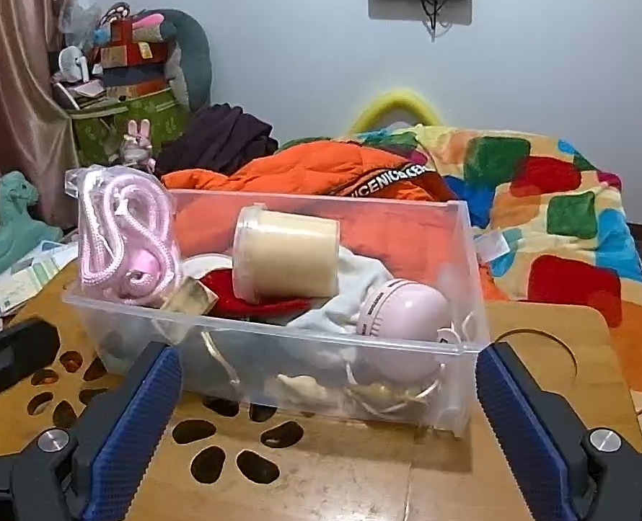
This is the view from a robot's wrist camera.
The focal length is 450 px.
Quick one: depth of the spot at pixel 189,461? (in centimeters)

24 centimeters from the camera.

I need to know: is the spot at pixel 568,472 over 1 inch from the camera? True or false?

true

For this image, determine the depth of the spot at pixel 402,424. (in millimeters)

Somewhere near 261 millimeters.

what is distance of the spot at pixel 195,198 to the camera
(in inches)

Close to 15 inches.

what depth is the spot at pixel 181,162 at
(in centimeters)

The depth is 109 centimeters.

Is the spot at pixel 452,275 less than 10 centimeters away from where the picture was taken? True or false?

false

